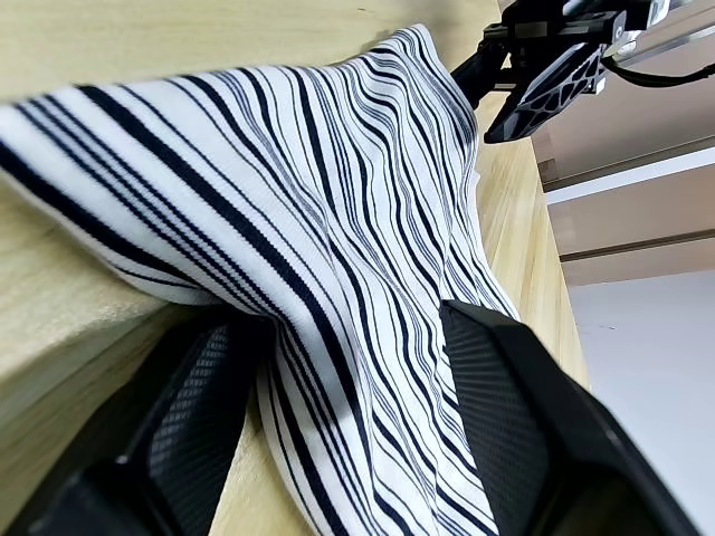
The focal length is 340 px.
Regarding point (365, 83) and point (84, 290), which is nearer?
point (84, 290)

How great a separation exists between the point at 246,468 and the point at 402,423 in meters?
0.06

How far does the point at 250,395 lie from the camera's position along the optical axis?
89mm

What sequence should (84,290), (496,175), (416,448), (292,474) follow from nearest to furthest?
(84,290) → (292,474) → (416,448) → (496,175)

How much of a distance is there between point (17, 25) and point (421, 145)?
165 mm

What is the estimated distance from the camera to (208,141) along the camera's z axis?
0.250ft

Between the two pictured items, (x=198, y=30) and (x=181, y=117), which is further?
(x=198, y=30)

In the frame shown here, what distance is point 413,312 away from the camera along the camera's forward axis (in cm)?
15.4

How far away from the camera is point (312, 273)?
8.7 centimetres

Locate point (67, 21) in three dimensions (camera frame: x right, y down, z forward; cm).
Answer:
(-6.4, -5.9, 7.3)

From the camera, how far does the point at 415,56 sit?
20.1 centimetres

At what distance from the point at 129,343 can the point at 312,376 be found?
0.137ft

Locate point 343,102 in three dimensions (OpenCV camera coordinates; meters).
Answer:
(-0.005, -0.078, 0.142)

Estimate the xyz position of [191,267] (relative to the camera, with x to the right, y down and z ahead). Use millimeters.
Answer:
(-35, -4, 73)

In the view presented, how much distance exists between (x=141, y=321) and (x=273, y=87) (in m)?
0.08

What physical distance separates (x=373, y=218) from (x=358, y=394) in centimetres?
7.8

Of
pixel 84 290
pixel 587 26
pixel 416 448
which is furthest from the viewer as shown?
pixel 587 26

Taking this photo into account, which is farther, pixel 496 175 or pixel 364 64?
pixel 496 175

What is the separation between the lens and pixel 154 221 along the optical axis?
0.07 m

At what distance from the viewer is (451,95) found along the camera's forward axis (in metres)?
0.22

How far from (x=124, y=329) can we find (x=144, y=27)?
3.03 inches

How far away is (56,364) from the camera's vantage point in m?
0.06

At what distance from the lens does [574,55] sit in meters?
0.20
